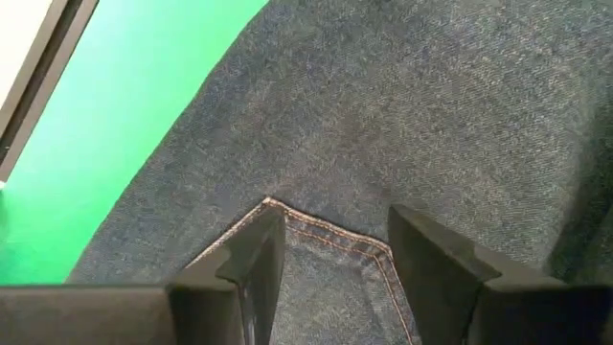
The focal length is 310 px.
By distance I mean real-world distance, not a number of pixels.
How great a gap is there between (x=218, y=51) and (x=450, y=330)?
165mm

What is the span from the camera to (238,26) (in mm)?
169

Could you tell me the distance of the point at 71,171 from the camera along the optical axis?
0.18 metres

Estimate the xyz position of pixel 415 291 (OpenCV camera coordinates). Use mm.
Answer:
(30, 33, 87)

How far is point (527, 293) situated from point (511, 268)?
0.62 inches

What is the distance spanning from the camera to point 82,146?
0.18 m

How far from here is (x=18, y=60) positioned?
167 mm

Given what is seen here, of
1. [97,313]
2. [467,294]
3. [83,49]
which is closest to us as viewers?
[97,313]

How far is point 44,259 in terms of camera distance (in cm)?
18.9

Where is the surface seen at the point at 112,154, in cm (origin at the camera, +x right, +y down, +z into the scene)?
(-11.2, -1.1, 17.8)

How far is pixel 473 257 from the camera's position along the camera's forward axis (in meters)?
0.07

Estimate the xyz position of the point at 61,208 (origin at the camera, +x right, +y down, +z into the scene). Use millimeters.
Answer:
(-145, 21, 183)

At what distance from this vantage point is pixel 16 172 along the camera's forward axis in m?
0.18

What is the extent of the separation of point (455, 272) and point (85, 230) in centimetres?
20.4

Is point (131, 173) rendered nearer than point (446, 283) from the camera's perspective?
No

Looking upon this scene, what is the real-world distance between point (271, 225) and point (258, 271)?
0.02 m

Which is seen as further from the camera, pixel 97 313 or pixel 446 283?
pixel 446 283

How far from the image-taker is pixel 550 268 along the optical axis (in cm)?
14.8

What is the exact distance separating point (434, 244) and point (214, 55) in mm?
151

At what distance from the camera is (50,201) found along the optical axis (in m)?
0.18

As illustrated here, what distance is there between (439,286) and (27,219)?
0.23m

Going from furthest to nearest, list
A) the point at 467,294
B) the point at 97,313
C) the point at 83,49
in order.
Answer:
the point at 83,49 → the point at 467,294 → the point at 97,313

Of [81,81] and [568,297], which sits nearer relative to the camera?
[568,297]
